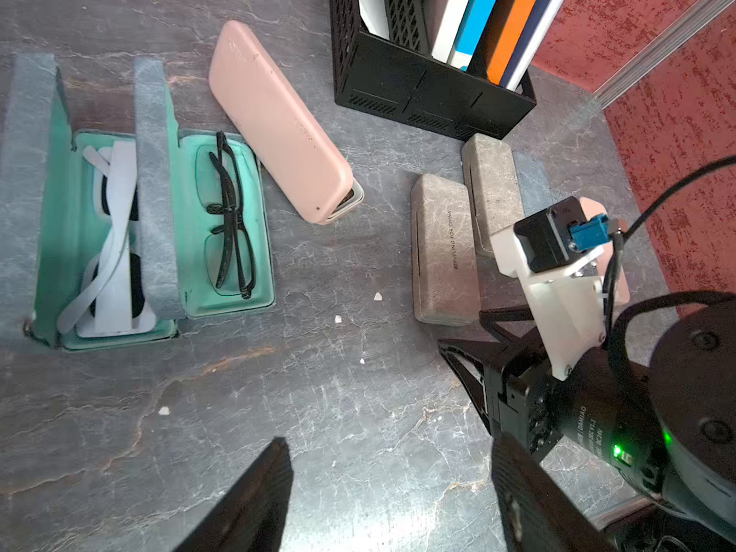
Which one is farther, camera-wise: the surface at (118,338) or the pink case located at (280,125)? pink case located at (280,125)
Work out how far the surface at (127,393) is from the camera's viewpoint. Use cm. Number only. 23.2
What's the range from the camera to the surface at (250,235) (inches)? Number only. 11.4
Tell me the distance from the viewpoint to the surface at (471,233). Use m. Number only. 0.354
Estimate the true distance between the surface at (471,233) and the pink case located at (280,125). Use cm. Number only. 22.5
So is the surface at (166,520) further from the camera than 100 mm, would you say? Yes
